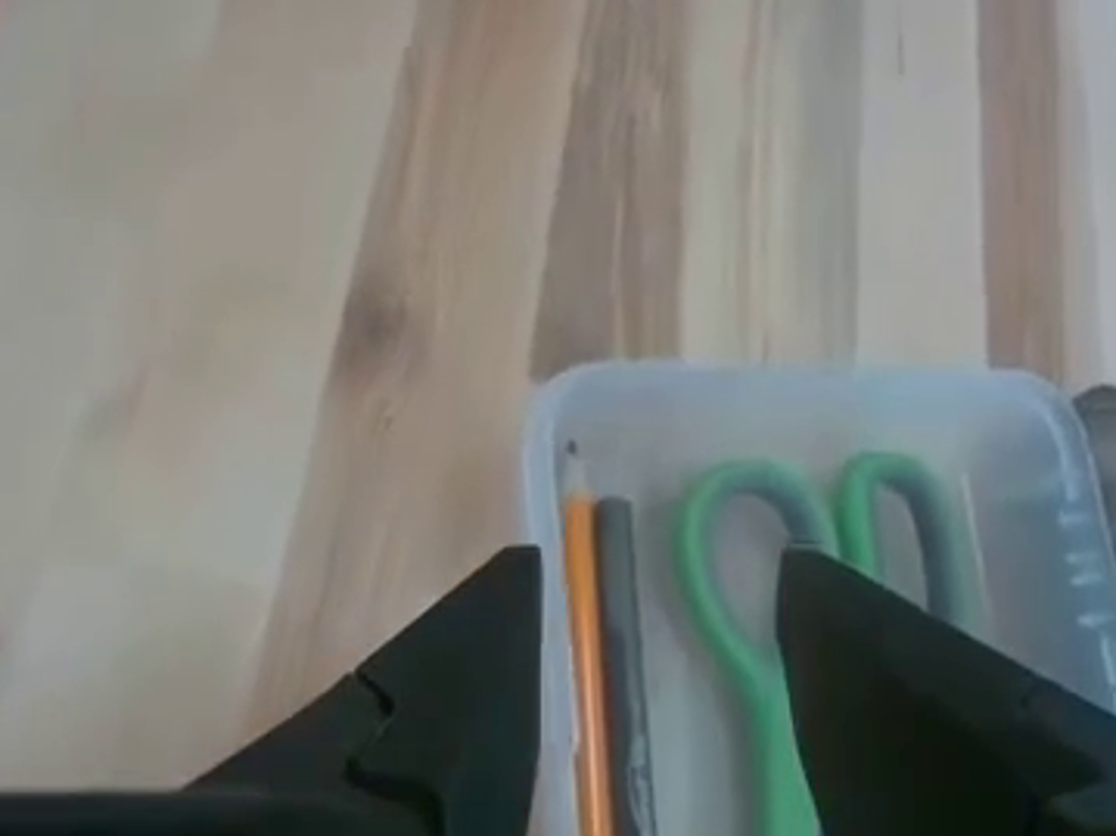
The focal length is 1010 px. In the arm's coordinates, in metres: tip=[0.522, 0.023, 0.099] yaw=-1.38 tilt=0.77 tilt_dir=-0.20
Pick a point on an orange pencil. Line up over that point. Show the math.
Orange pencil: at (582, 688)
Going straight down, the gripper lands at: (436, 676)
Offset right in the picture ≈ 0.029 m
Offset up in the picture ≈ -0.002 m
Picture right, in the arm's axes = (cos(yaw), sin(yaw)) = (cos(-1.38), sin(-1.38)) = (0.190, -0.982)
Picture up, in the arm's axes = (-sin(yaw), cos(yaw)) = (0.982, 0.190)
Move = offset right × picture right + offset up × picture up = 0.029 × (0.190, -0.982) + (-0.002) × (0.982, 0.190) = (0.004, -0.029) m
New position = tip + move = (0.522, 0.023) + (0.004, -0.029) = (0.526, -0.006) m
Distance to move = √(0.004² + (-0.029)²) = 0.029 m
Lined up before the move (within 0.02 m)? 0.029 ≥ 0.02, so no
